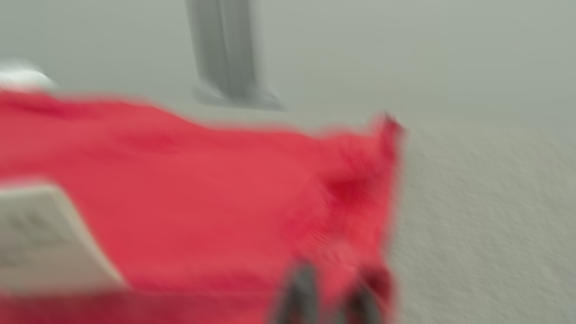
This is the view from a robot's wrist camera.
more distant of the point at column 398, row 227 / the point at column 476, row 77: The point at column 476, row 77
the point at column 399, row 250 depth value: 10 in
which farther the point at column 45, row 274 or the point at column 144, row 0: The point at column 144, row 0
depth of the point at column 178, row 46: 28 in
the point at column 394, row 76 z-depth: 26 in
